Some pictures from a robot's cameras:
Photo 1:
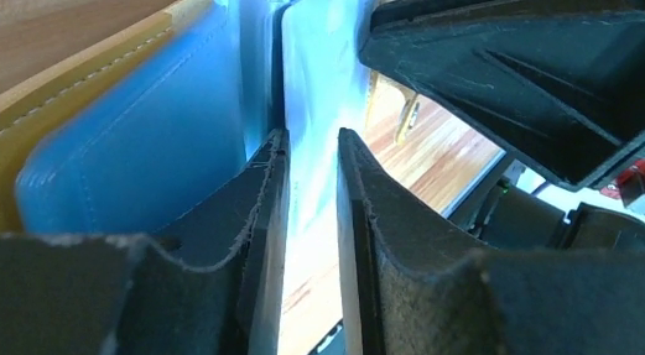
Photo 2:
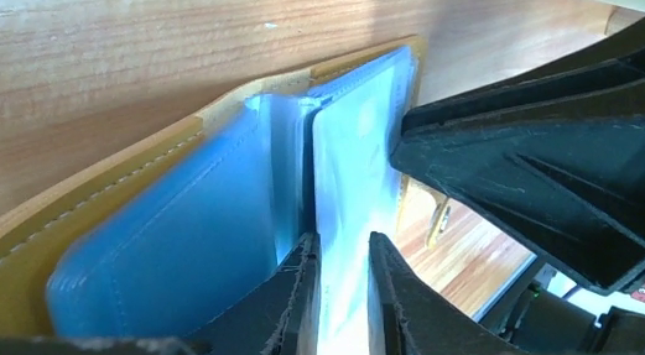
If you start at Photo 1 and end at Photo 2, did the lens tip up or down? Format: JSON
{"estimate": "up"}
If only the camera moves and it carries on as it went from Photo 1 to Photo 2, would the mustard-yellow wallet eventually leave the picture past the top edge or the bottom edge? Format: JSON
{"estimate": "the bottom edge"}
